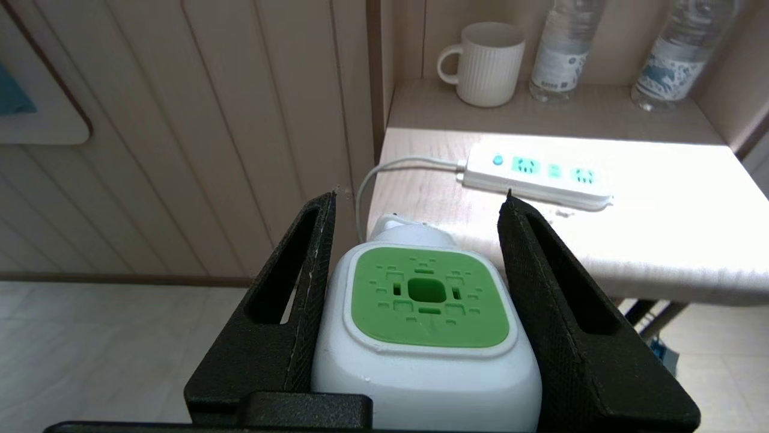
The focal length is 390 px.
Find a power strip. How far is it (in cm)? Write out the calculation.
Pixel: (565, 182)
Edges: (467, 161), (608, 188)
Span in the image = √((608 - 467)² + (188 - 161)²) = 144 px
True span ≈ 15.8 cm
Depth = focal length · true span / span in the image = 390 · 15.8 / 144 = 42.8 cm
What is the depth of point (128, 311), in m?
1.189
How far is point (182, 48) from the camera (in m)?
0.675
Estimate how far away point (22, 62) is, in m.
0.705
